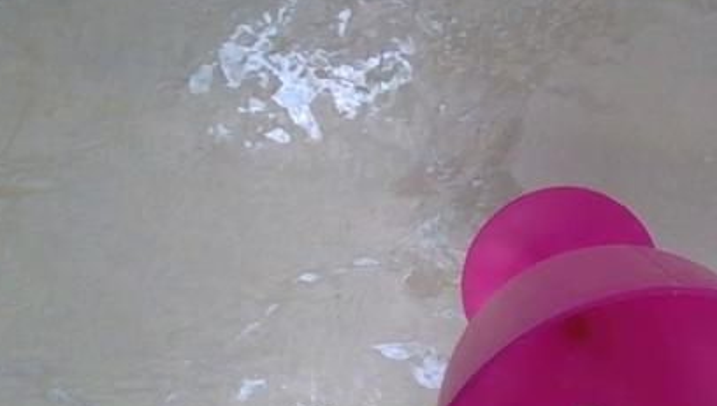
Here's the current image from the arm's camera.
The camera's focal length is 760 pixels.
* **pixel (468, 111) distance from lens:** 27cm
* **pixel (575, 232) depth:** 27cm
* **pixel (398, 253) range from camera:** 28cm
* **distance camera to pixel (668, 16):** 25cm
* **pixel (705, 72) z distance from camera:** 25cm
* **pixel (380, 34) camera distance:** 27cm
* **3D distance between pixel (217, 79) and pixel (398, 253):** 9cm
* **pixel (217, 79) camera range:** 29cm
